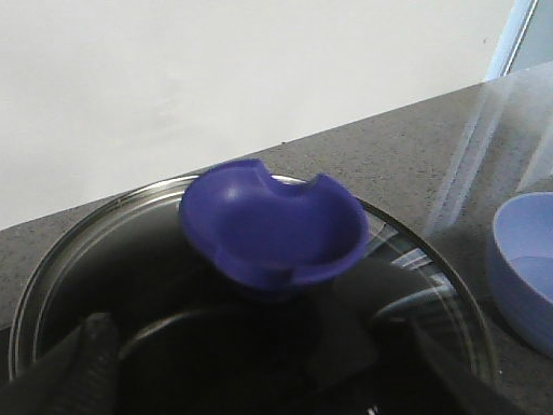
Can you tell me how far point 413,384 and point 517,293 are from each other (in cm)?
29.5

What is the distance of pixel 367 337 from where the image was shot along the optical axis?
0.195 m

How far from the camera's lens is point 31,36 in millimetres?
346

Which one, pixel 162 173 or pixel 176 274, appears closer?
pixel 176 274

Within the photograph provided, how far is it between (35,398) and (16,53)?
1.083ft

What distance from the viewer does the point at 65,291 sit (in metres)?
0.204

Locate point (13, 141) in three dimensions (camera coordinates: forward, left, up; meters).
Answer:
(0.382, 0.192, 0.048)

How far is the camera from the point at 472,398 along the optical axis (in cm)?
8.0

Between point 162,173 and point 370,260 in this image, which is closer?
point 370,260

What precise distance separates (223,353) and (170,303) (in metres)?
0.038

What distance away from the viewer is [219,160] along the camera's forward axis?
0.525m

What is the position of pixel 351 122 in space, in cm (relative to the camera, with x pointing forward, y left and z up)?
(61.8, -8.7, 9.8)

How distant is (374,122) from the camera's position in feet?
2.046

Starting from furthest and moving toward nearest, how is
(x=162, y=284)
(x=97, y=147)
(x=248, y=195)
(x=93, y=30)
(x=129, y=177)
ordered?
1. (x=129, y=177)
2. (x=97, y=147)
3. (x=93, y=30)
4. (x=162, y=284)
5. (x=248, y=195)

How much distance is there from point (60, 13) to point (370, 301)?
0.919ft

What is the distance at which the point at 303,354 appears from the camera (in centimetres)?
19.0

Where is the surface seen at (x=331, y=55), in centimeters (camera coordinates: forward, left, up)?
(53.6, -5.5, 15.2)

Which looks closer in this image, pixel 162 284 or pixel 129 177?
pixel 162 284

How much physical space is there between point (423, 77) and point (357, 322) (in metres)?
0.520

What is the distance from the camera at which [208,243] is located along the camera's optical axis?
0.522ft

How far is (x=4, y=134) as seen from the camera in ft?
1.227

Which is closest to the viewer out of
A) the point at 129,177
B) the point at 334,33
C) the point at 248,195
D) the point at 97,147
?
the point at 248,195

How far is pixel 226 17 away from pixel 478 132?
35.3cm
